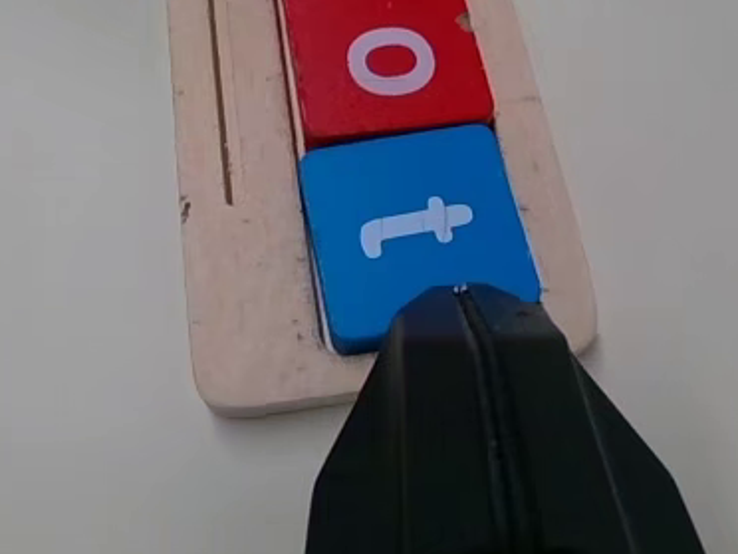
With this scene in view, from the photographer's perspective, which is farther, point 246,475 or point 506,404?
point 246,475

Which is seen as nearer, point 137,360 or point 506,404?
point 506,404

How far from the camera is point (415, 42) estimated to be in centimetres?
13.8

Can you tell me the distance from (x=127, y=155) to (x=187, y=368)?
0.132ft

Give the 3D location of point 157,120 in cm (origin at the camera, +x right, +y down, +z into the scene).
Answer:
(-3.8, -2.8, 14.1)

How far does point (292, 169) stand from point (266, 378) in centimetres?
3.6

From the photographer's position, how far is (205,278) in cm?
12.7

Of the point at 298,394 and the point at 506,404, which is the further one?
the point at 298,394

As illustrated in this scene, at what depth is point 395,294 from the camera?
0.400 feet

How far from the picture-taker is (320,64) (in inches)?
5.33

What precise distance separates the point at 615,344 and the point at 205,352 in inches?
2.66

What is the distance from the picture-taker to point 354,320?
120 millimetres

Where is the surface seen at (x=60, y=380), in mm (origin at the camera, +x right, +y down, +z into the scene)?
(-48, 16, 124)

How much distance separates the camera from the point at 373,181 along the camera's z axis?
129 millimetres

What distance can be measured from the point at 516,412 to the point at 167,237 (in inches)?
3.24

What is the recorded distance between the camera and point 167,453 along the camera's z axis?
0.121 meters

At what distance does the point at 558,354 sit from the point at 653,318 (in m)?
0.066

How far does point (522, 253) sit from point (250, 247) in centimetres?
4.4

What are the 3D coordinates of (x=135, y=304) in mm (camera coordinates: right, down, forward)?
(-38, 4, 129)

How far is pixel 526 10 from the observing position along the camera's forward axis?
0.508ft

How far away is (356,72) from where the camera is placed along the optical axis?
0.443 ft
